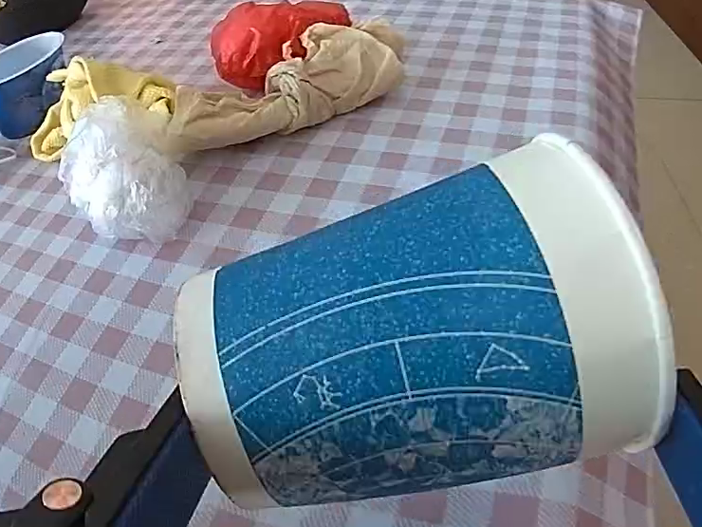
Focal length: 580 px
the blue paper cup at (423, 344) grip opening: 0.056 meters
